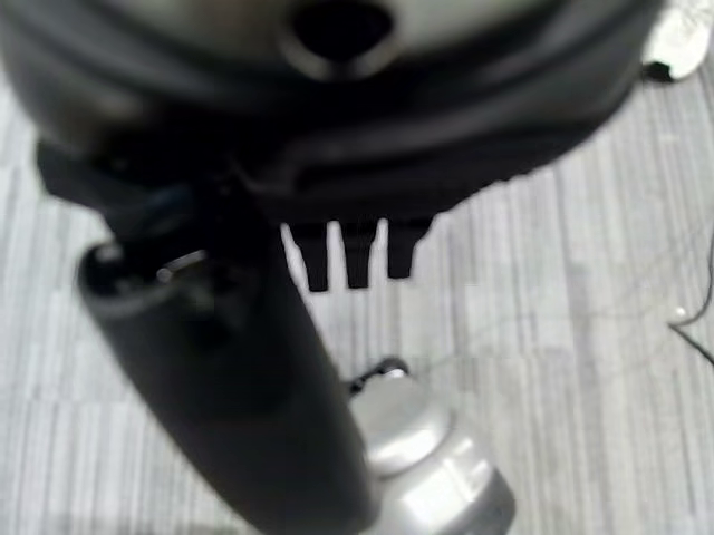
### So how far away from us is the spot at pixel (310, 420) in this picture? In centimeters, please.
7.6

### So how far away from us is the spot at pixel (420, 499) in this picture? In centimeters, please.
20.9

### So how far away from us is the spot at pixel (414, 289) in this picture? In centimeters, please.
68.0

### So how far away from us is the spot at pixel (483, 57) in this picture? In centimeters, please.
4.8

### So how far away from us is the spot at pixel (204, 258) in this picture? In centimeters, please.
6.2

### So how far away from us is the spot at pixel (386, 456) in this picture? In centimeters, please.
21.6

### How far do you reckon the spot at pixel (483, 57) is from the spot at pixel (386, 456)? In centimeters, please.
22.3

